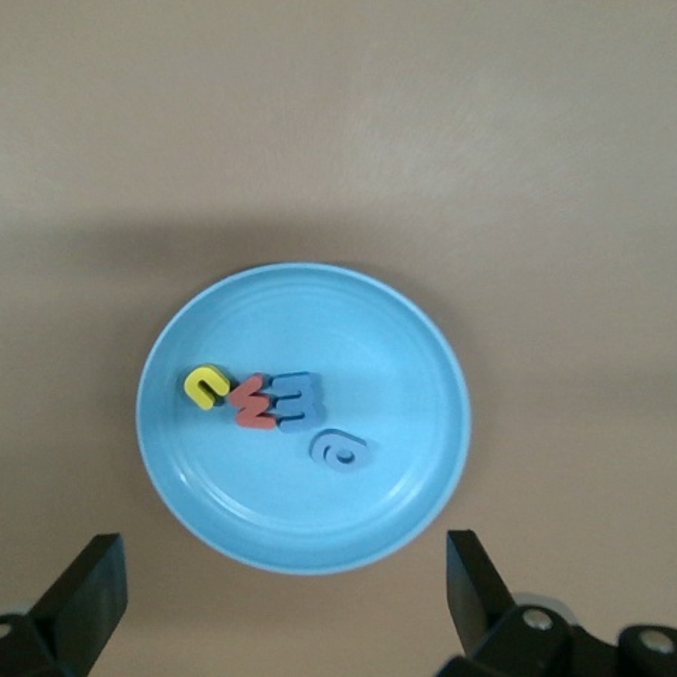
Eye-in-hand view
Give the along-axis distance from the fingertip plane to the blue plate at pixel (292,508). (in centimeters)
18.4 cm.
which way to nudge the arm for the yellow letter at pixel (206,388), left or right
Left.
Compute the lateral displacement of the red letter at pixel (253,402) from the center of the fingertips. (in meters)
Left 0.030 m.
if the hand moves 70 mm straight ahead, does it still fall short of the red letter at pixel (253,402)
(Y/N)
Y.
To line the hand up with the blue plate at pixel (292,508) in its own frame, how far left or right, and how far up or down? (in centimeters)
Left 0.7 cm and down 7.1 cm.
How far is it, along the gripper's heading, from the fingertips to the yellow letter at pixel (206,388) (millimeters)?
177 mm.
